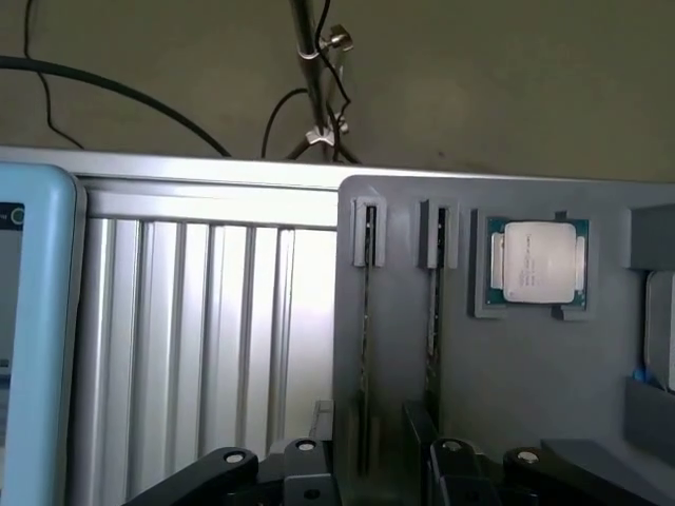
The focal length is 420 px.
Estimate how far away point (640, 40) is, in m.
1.079
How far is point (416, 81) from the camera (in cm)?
108.0
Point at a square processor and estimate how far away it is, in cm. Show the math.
Position in the image: (538, 257)
Opposite edges: (490, 261), (585, 263)
Span in the image = sqrt((585 - 490)**2 + (263 - 261)**2) = 95 px
True span ~ 5.0 cm
Depth = focal length * true span / span in the image = 420 * 5.0 / 95 = 22.1 cm
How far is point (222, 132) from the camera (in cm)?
107.7
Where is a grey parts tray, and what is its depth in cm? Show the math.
Position in the image: (531, 373)
Opposite edges: (336, 329), (641, 338)
Span in the image = sqrt((641 - 336)**2 + (338 - 329)**2) = 305 px
True span ~ 16.8 cm
Depth = focal length * true span / span in the image = 420 * 16.8 / 305 = 23.1 cm
